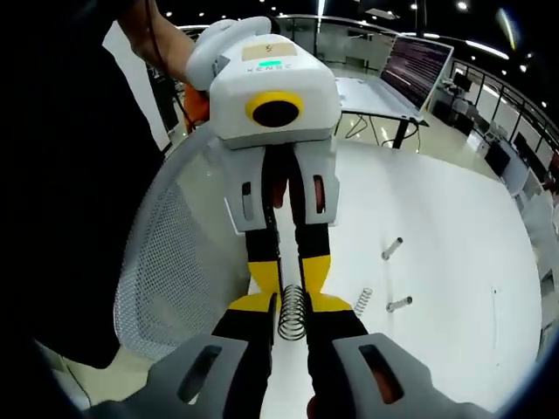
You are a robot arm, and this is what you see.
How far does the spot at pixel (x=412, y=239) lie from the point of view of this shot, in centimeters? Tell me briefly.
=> The spot at pixel (x=412, y=239) lies at roughly 30.7 centimeters from the camera.
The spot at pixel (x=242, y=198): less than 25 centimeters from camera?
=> yes
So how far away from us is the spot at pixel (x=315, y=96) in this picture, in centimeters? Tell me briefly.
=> The depth of the spot at pixel (x=315, y=96) is 7.2 centimeters.
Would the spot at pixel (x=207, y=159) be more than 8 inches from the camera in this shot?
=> yes
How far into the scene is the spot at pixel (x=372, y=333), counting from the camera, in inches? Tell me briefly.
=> The distance between the lens and the spot at pixel (x=372, y=333) is 8.5 inches.
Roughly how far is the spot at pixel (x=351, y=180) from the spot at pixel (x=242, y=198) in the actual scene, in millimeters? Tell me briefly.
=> distance from the spot at pixel (x=351, y=180) to the spot at pixel (x=242, y=198) is roughly 340 millimeters
